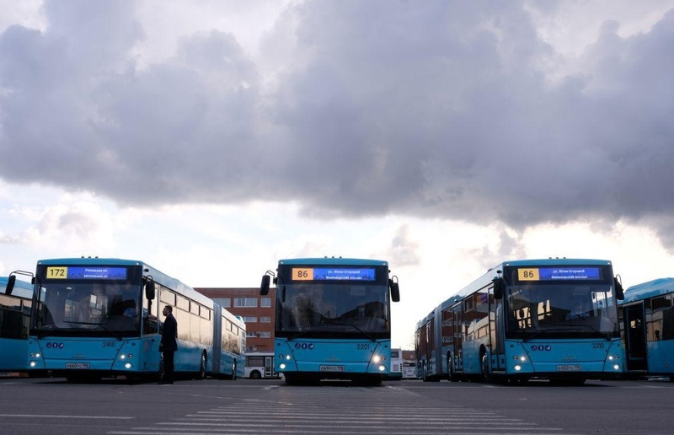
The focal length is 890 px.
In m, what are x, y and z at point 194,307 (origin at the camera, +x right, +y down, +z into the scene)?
(-4.69, 2.95, 29.14)

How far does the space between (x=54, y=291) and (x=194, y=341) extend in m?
7.67

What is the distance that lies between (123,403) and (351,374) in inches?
388

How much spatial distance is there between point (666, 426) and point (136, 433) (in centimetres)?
531

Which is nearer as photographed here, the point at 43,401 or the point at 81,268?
the point at 43,401

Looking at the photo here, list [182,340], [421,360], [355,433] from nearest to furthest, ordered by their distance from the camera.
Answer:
[355,433] → [182,340] → [421,360]

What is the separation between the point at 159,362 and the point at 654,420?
54.0 ft

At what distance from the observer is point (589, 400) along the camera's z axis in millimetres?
14633

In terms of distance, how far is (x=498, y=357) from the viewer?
22.5m

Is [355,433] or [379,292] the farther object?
[379,292]

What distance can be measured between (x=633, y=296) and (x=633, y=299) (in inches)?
11.9

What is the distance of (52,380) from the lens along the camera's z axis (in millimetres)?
25141

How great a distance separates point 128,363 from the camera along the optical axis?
21.5 m

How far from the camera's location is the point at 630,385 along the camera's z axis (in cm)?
2373

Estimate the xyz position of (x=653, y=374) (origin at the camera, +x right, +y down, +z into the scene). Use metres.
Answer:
(10.41, 5.17, 29.20)

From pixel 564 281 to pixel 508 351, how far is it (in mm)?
2203

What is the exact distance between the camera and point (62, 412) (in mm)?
10094

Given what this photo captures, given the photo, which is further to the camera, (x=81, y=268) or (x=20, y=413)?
(x=81, y=268)

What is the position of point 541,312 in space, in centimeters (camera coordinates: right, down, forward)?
(502, 233, 2181)

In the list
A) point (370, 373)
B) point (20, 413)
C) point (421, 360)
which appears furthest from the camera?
point (421, 360)

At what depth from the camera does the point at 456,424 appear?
9234 mm

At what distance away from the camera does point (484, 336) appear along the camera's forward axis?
24531 mm

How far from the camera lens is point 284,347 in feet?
70.0
